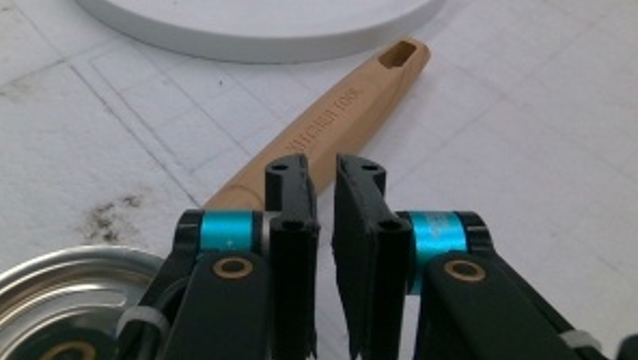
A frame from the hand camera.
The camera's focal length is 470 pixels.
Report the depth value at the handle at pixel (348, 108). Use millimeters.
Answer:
151 millimeters
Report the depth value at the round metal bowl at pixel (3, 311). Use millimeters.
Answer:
115 millimeters
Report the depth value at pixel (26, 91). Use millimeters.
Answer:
162 millimeters
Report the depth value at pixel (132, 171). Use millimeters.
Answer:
147 millimeters
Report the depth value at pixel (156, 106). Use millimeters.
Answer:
166 millimeters
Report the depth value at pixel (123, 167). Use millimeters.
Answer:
148 millimeters
